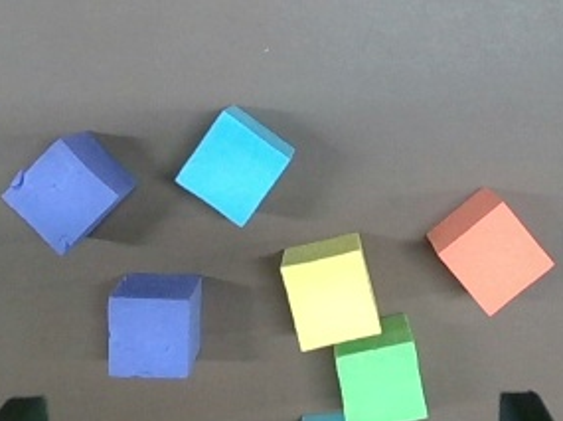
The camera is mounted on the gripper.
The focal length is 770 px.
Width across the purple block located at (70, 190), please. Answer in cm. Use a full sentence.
To grasp the purple block located at (70, 190), the gripper must open about 7.4 cm.

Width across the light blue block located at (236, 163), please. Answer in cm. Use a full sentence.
To grasp the light blue block located at (236, 163), the gripper must open about 5.7 cm.

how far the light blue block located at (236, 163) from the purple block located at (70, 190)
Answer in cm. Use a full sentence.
The actual distance between the light blue block located at (236, 163) and the purple block located at (70, 190) is close to 11.6 cm.

